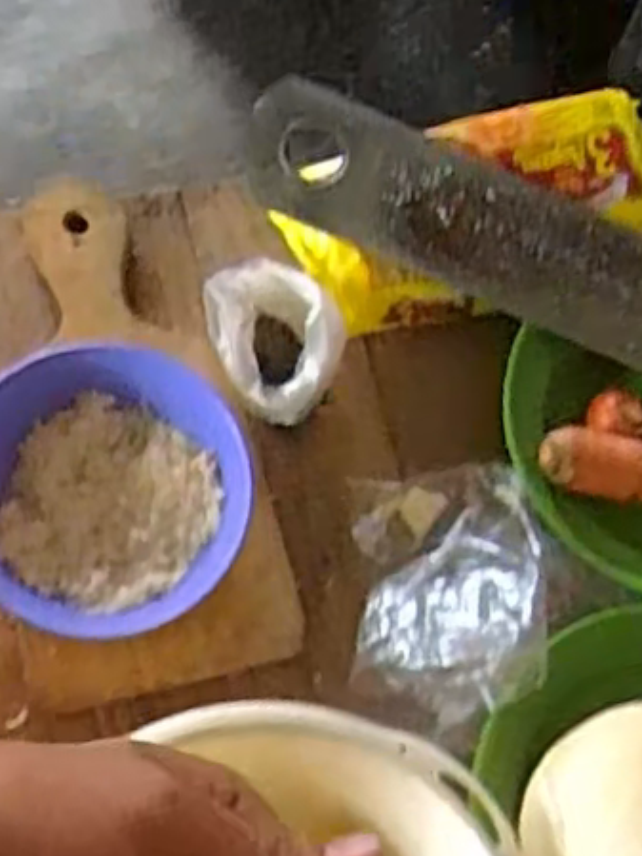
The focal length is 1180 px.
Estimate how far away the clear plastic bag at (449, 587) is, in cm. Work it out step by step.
Edges: (449, 469), (451, 743)
Actual size ≈ 14.3 cm
Size in the image = √((451 - 449)² + (743 - 469)²) = 274 px
Distance = focal length · actual size / size in the image = 1180 · 14.3 / 274 = 61.6 cm
